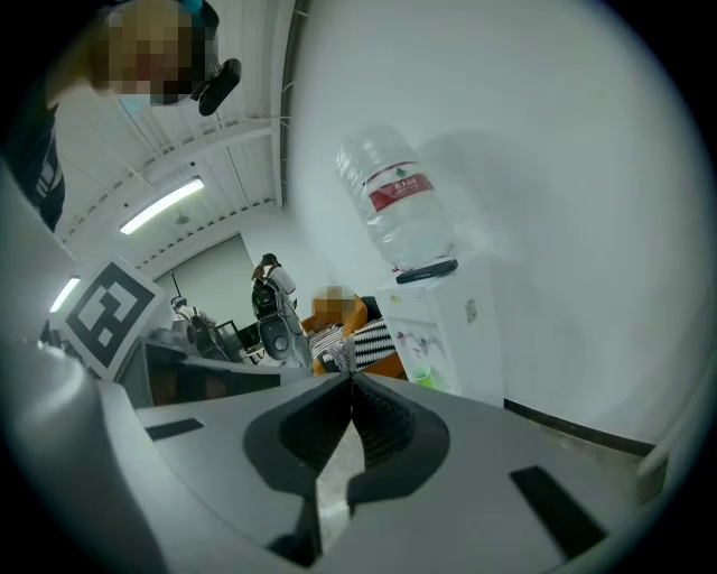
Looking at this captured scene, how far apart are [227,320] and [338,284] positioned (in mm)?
2368

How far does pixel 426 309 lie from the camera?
41.1 centimetres

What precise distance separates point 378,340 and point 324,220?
4.330 feet

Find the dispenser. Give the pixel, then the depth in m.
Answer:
(441, 335), 0.396 m

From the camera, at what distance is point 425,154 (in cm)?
48.7

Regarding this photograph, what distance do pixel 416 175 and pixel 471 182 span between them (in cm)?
19.1

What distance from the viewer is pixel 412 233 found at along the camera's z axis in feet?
1.45

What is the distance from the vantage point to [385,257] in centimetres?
54.5

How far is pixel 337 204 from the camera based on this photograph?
127.7 centimetres

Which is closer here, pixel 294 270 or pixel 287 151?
pixel 287 151

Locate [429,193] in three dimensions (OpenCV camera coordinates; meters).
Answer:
(0.206, -0.271, 0.414)

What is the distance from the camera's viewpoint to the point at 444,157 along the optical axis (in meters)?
0.44

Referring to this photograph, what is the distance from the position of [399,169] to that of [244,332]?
348.0 centimetres

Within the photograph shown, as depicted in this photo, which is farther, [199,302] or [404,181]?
[199,302]

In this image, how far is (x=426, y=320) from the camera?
42.6 centimetres

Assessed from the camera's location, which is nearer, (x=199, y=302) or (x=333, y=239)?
(x=333, y=239)

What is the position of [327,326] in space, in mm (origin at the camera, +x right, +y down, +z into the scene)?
(-368, 479, 2142)

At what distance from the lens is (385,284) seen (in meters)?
0.57
